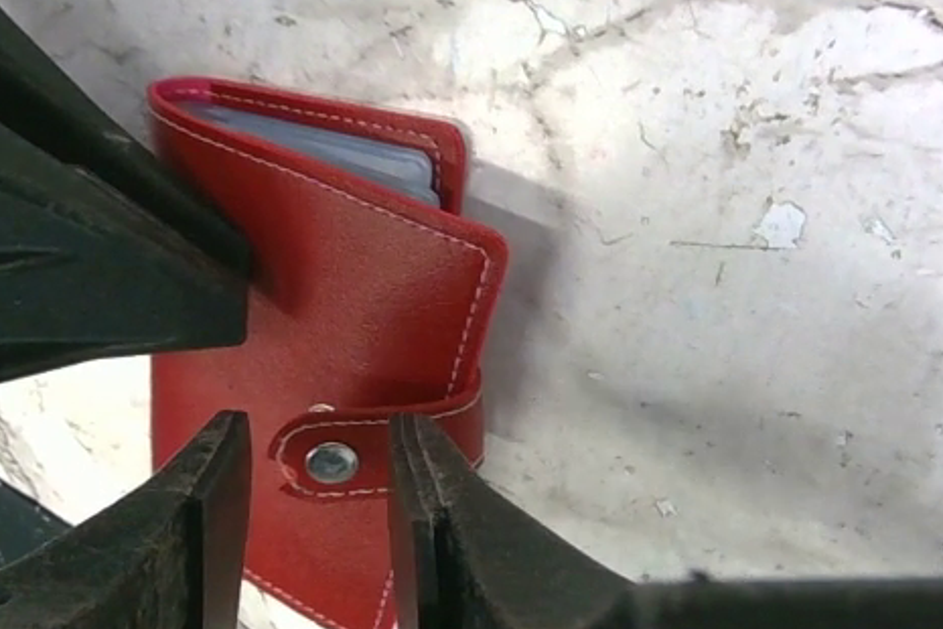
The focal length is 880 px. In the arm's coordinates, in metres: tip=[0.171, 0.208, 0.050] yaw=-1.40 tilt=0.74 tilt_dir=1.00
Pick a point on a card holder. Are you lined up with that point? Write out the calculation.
Card holder: pixel (382, 268)
Spot straight below the gripper: (392, 376)
Error right in the picture ≈ -0.001 m
Error up in the picture ≈ 0.022 m
Picture right, in the arm's axes = (cos(yaw), sin(yaw)) = (cos(-1.40), sin(-1.40)) = (0.170, -0.985)
Picture up, in the arm's axes = (-sin(yaw), cos(yaw)) = (0.985, 0.170)
Move = error right · picture right + error up · picture up = -0.001 · (0.170, -0.985) + 0.022 · (0.985, 0.170) = (0.021, 0.005) m
Target = tip + move = (0.171, 0.208) + (0.021, 0.005) = (0.192, 0.213) m
Length of the move = √(0.021² + 0.005²) = 0.022 m
Lined up (within 0.02 m)? 0.022 ≥ 0.02, so no
